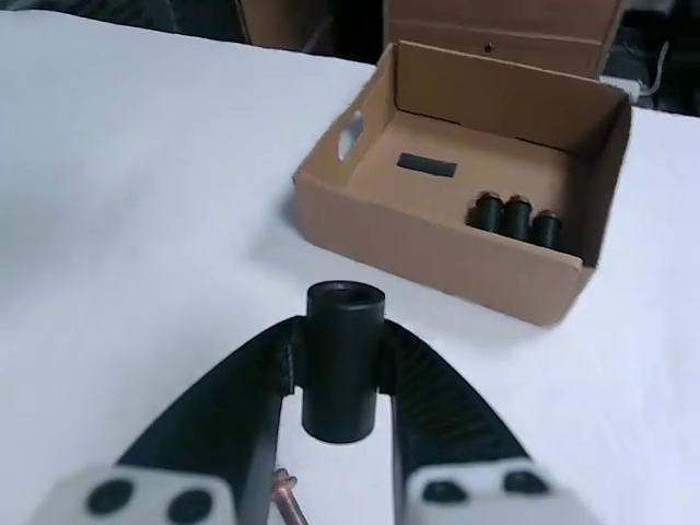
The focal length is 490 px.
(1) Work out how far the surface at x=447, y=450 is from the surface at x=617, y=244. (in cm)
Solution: 32.4
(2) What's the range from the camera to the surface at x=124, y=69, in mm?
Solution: 536
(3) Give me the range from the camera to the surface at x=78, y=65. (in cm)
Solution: 54.5
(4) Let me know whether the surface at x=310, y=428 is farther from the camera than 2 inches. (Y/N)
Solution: Y
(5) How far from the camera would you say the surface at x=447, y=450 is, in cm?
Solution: 8.7
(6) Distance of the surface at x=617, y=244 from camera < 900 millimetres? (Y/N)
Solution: Y
